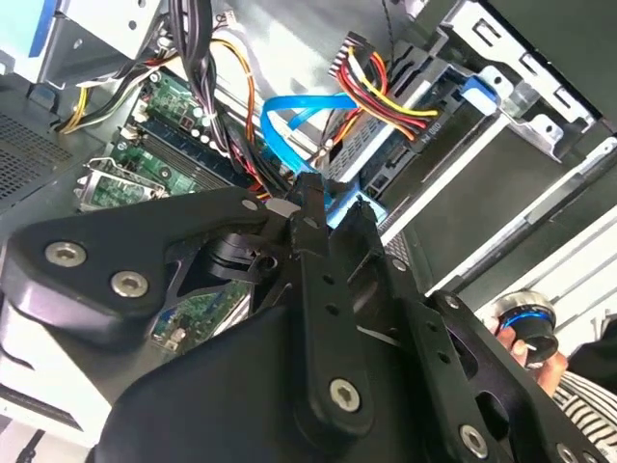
Q1. Judge whether point <421, 81> lies more than 400 millimetres away from the camera.
A1. no

Q2. Which one is closer up, point <192, 130> or point <419, 78>?
A2. point <419, 78>

Q3. What is the distance between the camera and point <120, 216>?
A3. 81 millimetres

Q4. How much distance separates the camera from point <412, 223>?
A4. 328 millimetres

Q5. Compute the depth of point <231, 156> in camera coordinates.
A5. 285 millimetres

